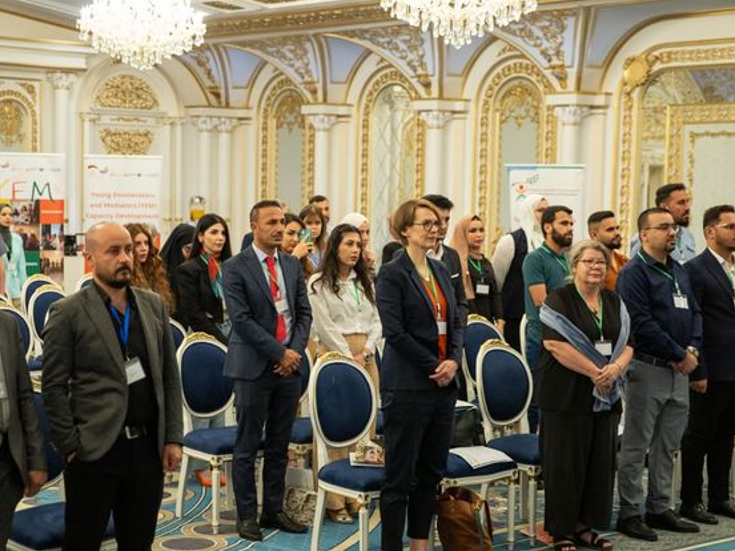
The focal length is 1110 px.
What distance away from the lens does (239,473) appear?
17.1ft

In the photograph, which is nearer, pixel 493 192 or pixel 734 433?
pixel 734 433

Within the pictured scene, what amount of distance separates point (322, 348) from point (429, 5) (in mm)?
3222

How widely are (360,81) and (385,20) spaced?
2272 millimetres

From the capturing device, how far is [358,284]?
19.0ft

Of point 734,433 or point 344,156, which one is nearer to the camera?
point 734,433

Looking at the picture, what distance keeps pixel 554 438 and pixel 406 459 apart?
85 cm

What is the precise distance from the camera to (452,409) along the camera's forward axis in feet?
14.9

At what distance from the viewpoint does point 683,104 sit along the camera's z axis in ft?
34.5

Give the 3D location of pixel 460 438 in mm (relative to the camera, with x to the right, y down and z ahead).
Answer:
(455, 802, 5472)

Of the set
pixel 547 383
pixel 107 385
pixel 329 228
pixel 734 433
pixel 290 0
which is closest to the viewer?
pixel 107 385

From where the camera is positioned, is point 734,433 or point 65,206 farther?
point 65,206

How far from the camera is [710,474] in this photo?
19.3ft

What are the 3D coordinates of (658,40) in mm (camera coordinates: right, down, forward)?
(2715, -2194, 10424)

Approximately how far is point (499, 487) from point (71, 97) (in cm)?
906

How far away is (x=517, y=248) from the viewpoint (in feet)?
23.8

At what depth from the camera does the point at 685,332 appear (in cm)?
539

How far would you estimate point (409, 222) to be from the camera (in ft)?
15.0

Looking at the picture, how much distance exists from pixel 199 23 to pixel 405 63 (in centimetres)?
320

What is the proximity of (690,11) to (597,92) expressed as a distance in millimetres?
1352

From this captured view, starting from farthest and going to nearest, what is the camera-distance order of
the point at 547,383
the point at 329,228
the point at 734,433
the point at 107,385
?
1. the point at 329,228
2. the point at 734,433
3. the point at 547,383
4. the point at 107,385

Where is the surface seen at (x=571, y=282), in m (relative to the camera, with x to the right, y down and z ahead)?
(0.92, 0.03, 5.03)

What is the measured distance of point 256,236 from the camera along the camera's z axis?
5.19 meters
